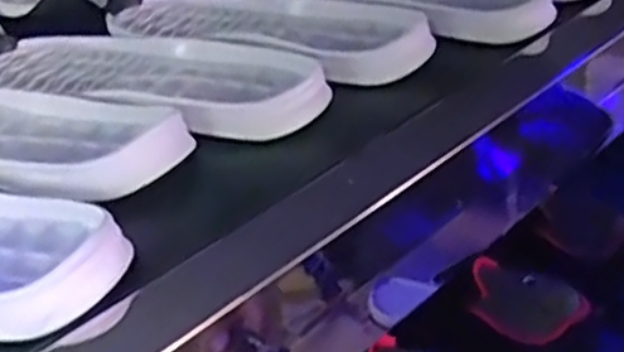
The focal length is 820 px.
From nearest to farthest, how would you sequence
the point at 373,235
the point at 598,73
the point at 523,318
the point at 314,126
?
the point at 314,126, the point at 523,318, the point at 373,235, the point at 598,73

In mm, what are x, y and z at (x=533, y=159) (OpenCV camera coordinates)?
(296, -22, 1075)

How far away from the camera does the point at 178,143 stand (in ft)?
1.585

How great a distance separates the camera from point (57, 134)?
20.08 inches

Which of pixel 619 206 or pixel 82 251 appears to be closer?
pixel 82 251

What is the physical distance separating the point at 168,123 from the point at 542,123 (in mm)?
686

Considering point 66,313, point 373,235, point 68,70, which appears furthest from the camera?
point 373,235

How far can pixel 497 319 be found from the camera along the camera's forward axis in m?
0.758

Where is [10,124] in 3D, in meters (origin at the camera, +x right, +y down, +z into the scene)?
(-0.191, -0.033, 0.534)

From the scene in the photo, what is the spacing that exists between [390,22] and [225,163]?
17.1 centimetres

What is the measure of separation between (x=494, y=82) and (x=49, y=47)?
0.341 meters

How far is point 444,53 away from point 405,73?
0.139 ft

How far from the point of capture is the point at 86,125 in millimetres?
516

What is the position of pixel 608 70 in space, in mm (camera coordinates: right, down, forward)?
(493, -176, 1335)

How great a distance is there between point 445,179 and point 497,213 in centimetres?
8.8

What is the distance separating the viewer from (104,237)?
39.3cm

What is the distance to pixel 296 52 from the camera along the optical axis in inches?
21.37

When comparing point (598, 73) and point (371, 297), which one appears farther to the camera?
point (598, 73)

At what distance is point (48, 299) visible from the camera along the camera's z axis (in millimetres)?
364

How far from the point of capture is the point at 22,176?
45.8cm

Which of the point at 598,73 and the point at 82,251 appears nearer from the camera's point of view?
the point at 82,251

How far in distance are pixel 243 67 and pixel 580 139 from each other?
2.035 feet

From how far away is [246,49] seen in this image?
56.1cm
